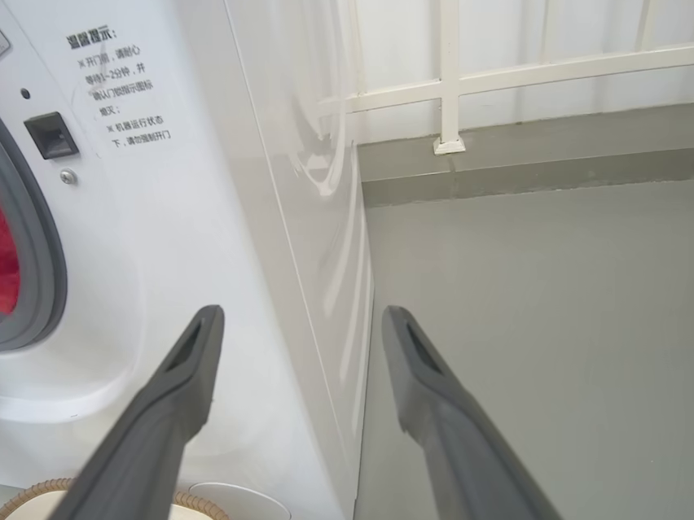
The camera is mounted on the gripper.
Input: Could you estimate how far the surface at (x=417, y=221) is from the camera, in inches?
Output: 39.6 in
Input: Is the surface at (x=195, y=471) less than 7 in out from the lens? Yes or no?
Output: No
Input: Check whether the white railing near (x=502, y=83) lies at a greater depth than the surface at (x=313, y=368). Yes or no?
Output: Yes
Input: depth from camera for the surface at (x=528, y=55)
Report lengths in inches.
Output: 41.9 in
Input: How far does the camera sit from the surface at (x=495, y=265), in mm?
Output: 827 mm
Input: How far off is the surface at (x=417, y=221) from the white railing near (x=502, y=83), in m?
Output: 0.401 m
